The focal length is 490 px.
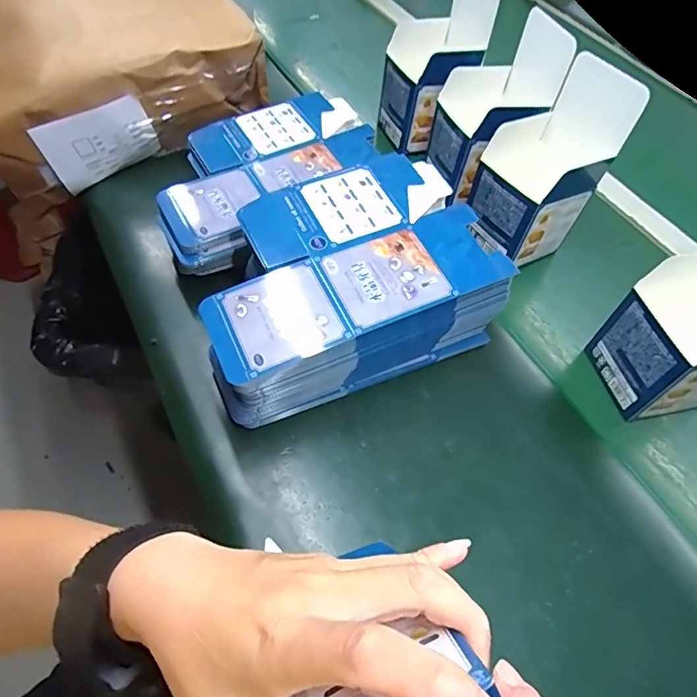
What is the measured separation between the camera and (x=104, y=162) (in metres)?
0.539

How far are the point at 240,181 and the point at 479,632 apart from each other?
16.99 inches

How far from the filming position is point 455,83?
529 millimetres

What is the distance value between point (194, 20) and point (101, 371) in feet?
1.462

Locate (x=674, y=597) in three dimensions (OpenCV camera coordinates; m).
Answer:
(0.237, 0.181, 0.357)

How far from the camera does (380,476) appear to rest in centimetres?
39.8

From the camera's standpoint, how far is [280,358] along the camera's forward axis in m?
0.349

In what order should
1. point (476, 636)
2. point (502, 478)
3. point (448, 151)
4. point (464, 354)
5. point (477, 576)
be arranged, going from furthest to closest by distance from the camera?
point (448, 151) → point (464, 354) → point (502, 478) → point (477, 576) → point (476, 636)

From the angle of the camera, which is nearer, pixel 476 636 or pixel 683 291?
pixel 476 636

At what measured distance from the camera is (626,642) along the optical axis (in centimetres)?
34.4

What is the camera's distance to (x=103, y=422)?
3.812ft

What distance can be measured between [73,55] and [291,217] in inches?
11.67

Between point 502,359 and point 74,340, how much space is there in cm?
58.4

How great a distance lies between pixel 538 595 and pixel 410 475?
124 mm

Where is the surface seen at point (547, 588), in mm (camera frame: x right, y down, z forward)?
(146, 176, 361)

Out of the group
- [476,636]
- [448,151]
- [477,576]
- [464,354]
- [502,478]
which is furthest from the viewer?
[448,151]

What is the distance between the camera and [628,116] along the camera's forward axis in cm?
42.4

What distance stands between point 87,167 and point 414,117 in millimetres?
372

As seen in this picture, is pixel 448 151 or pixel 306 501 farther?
pixel 448 151

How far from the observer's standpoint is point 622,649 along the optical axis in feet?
1.120

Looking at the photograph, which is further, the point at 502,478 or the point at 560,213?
the point at 560,213

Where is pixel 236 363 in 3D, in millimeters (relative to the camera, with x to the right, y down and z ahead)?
(-78, 11, 346)

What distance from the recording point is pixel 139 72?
1.625ft
